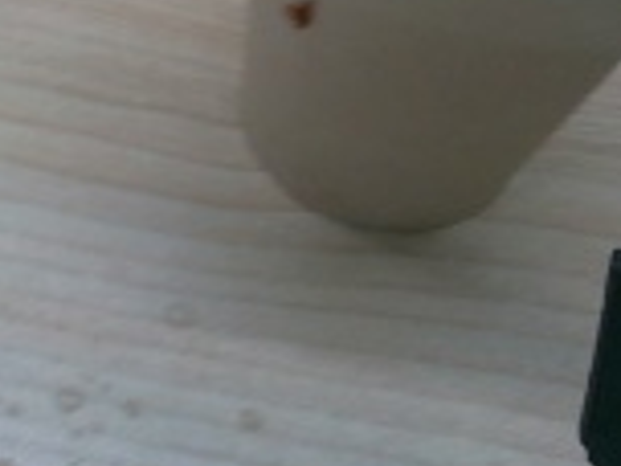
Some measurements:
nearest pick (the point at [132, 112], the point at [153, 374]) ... The point at [153, 374]
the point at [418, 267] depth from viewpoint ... 16.3 centimeters
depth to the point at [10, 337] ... 14.1 centimeters
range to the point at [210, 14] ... 18.6 centimeters
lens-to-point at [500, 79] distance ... 12.5 centimeters
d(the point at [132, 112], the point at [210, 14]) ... 3.1 centimeters
